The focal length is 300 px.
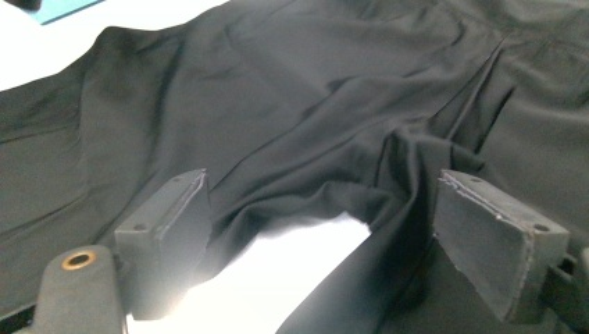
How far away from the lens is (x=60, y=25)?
265 millimetres

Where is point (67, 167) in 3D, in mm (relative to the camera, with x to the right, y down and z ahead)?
(-132, 1, 174)

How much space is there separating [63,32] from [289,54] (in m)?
0.203

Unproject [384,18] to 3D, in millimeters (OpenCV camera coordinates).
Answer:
(68, -112, 228)

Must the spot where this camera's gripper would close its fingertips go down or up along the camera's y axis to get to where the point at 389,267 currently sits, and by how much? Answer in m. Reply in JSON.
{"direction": "down", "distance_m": 0.029}

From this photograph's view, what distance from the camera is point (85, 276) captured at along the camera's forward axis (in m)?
0.053

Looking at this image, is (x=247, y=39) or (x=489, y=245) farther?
(x=247, y=39)

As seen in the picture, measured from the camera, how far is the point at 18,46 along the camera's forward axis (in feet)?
0.821

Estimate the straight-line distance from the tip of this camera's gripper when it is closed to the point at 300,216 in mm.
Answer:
37

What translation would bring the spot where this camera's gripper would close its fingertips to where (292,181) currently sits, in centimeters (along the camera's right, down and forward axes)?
(-1.0, 0.1, 3.7)

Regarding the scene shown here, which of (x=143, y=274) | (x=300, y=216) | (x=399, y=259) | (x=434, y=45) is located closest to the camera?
(x=143, y=274)

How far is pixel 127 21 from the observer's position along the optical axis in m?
0.259

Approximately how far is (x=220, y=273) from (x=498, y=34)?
9.21 inches

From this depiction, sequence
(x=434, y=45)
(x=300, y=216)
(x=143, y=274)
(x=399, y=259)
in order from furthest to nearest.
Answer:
(x=434, y=45), (x=300, y=216), (x=399, y=259), (x=143, y=274)

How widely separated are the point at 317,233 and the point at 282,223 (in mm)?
17

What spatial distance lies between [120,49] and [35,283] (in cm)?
17.9

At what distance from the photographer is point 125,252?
6.1 cm

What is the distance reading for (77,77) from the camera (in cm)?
22.1

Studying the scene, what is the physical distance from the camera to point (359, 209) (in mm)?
141

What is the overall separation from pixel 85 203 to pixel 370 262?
0.486ft

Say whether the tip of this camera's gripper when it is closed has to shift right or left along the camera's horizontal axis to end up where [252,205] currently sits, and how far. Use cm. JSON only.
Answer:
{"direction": "left", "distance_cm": 2.9}

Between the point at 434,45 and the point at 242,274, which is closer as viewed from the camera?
the point at 242,274

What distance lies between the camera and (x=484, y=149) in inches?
6.14

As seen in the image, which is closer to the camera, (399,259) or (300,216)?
(399,259)

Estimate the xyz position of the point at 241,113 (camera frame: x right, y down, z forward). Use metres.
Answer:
(-0.033, -0.033, 0.186)

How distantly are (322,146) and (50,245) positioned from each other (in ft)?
0.478

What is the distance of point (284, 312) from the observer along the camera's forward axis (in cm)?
12.3
